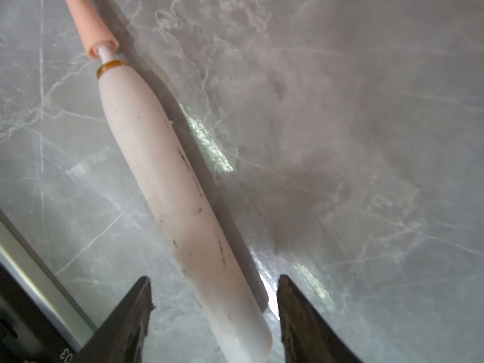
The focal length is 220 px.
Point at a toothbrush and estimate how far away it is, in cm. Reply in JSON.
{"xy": [144, 134], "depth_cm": 8.9}
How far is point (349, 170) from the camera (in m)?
0.095
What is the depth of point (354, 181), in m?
0.096
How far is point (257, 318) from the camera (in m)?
0.102
